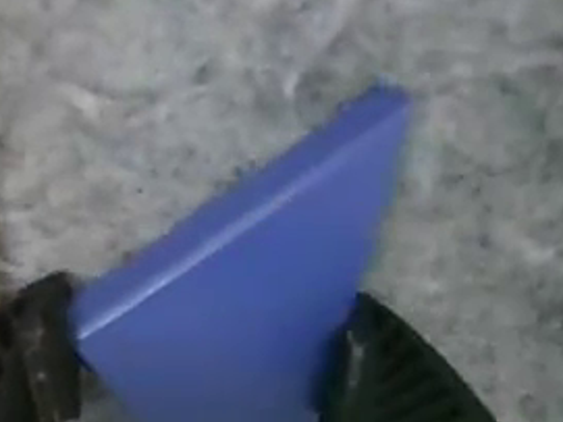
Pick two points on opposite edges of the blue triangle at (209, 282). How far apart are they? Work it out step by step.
Physical span ≈ 2.7 cm
Edges: (131, 257), (341, 324)
Span in the image = sqrt((341 - 131)^2 + (324 - 257)^2) = 220 px
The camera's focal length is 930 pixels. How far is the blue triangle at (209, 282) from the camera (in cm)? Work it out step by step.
Depth = focal length * physical span / span in the image = 930 * 2.7 / 220 = 11.4 cm
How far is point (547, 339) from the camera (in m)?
0.125
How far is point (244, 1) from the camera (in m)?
0.104
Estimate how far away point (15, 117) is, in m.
0.107
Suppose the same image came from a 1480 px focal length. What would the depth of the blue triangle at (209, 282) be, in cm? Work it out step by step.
Depth = focal length * physical span / span in the image = 1480 * 2.7 / 220 = 18.2 cm
